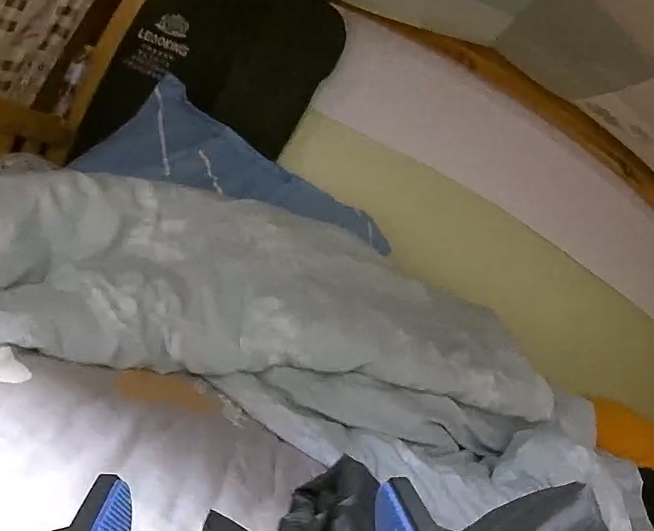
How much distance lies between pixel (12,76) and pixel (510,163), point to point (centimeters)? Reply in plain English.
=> The straight-line distance between pixel (12,76) and pixel (510,163) is 123.4 cm.
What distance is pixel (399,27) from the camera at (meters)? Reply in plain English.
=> The depth of pixel (399,27) is 1.196 m.
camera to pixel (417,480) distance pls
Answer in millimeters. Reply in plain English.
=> Pixel (417,480) lies at roughly 662 mm from the camera.
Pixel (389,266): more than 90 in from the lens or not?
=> No.
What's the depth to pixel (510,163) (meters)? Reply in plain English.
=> Relative to the camera, pixel (510,163) sits at a depth of 1.245 m.
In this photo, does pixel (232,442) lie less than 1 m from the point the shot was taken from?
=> Yes.
